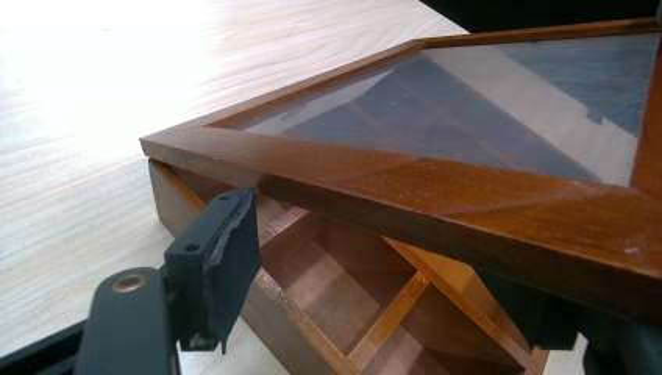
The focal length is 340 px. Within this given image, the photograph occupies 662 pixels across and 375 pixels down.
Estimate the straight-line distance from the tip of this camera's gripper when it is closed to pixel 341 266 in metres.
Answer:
0.099

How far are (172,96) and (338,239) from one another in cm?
17.6

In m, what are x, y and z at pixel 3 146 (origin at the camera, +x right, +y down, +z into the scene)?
(-0.195, -0.025, 0.200)

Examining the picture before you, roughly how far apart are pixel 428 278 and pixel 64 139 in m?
0.235

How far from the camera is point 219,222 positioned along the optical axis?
0.255 feet

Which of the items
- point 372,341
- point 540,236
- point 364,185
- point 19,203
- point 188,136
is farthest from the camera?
point 19,203

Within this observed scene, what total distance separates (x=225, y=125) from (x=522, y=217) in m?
0.157

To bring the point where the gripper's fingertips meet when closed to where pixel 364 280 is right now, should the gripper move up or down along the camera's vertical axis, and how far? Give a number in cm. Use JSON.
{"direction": "down", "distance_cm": 4.7}

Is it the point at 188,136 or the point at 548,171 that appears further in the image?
the point at 188,136

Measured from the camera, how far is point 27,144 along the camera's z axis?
205 mm

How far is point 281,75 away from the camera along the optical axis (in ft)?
1.061

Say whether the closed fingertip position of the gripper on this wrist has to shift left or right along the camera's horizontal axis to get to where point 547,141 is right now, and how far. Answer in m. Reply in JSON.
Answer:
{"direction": "right", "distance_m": 0.056}

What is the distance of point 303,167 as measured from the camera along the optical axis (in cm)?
9.3

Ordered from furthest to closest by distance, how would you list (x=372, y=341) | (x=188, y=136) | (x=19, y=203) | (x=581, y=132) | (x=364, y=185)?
(x=19, y=203) → (x=188, y=136) → (x=372, y=341) → (x=581, y=132) → (x=364, y=185)

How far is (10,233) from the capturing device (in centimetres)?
17.2

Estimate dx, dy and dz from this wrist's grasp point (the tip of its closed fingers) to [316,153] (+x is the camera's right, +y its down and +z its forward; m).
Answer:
(-0.014, -0.017, -0.013)

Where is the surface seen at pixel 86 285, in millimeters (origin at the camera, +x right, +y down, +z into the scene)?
(-122, 48, 167)

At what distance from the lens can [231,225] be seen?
8.0 centimetres

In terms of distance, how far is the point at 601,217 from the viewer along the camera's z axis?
57mm

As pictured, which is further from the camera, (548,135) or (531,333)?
(548,135)

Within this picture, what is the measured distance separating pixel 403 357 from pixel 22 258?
19.9cm

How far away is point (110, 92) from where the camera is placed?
249 mm

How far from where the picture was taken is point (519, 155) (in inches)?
3.85

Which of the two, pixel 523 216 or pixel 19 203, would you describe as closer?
pixel 523 216

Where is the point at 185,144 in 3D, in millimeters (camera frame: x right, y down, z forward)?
(-61, -18, 142)

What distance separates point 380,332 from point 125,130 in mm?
211

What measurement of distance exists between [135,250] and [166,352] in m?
0.159
